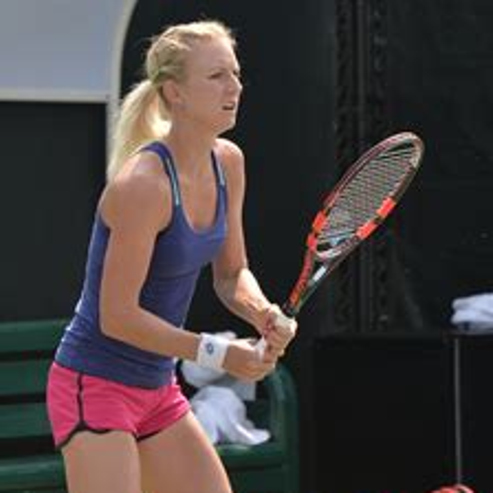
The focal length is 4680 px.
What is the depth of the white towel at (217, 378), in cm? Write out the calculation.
Opposite edges: (184, 382), (256, 382)
Actual size ≈ 24.5 cm
Size in the image = 256 − 184 = 72 px
Distance from the camera = focal length × actual size / size in the image = 4680 × 24.5 / 72 = 1592.5 cm
